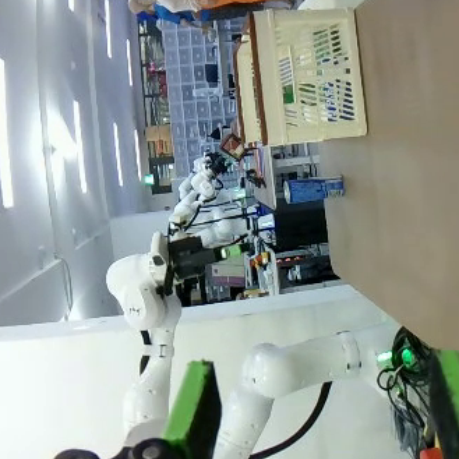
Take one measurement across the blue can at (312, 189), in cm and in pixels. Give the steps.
Real size ≈ 12.4 cm
Edge pixels: (285, 192), (343, 186)
Size in pixels = √((343 − 285)² + (192 − 186)²) = 58 px
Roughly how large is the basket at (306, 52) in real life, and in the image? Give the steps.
Real size ≈ 23.0 cm
Edge pixels: (300, 12), (315, 141)
Size in pixels = √((315 − 300)² + (141 − 12)²) = 130 px
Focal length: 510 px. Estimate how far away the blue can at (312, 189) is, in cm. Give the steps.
Distance from the camera = focal length × real size / size in pixels = 510 × 12.4 / 58 = 109.0 cm
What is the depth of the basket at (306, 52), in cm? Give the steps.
Distance from the camera = focal length × real size / size in pixels = 510 × 23.0 / 130 = 90.2 cm
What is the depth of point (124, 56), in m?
5.86
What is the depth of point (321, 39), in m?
0.85
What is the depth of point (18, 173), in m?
2.96
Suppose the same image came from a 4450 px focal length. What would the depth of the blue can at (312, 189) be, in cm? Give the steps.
Distance from the camera = focal length × real size / size in pixels = 4450 × 12.4 / 58 = 951.4 cm
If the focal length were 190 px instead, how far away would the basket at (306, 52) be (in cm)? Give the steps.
Distance from the camera = focal length × real size / size in pixels = 190 × 23.0 / 130 = 33.6 cm
